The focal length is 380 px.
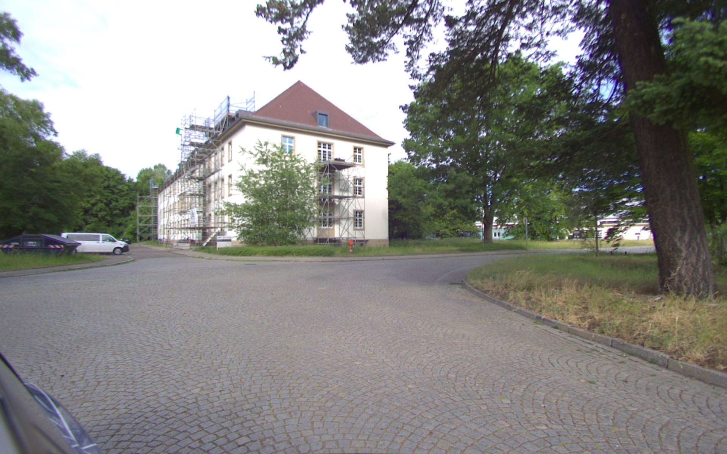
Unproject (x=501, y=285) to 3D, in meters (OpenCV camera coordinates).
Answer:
(3.81, 1.53, 10.03)

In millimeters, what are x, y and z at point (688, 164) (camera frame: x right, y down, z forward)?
(5209, -933, 5952)

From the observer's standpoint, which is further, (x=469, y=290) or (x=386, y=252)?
(x=386, y=252)

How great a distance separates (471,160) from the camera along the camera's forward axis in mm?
37438

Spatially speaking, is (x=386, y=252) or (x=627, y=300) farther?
(x=386, y=252)

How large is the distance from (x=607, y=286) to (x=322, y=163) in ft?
104

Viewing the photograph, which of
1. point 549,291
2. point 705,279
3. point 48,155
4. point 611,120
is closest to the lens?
point 705,279

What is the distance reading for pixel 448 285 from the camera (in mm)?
11968

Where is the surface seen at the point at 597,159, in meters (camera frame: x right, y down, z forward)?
(5.00, -1.34, 7.87)

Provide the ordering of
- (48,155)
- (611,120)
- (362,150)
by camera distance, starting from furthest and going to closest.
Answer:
(48,155) > (362,150) > (611,120)

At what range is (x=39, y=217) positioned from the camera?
138ft

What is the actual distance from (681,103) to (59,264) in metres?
25.9

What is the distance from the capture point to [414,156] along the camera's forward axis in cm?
3456

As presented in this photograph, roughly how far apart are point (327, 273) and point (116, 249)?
2855cm

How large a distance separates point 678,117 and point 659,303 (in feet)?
8.84

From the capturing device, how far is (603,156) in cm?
778

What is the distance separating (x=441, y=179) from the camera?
36.1m

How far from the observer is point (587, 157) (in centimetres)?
711

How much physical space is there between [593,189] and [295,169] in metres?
21.3

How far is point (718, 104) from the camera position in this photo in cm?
535

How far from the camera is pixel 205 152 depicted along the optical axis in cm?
4670

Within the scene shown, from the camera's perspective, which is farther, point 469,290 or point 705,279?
point 469,290

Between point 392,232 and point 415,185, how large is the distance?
81.8 ft
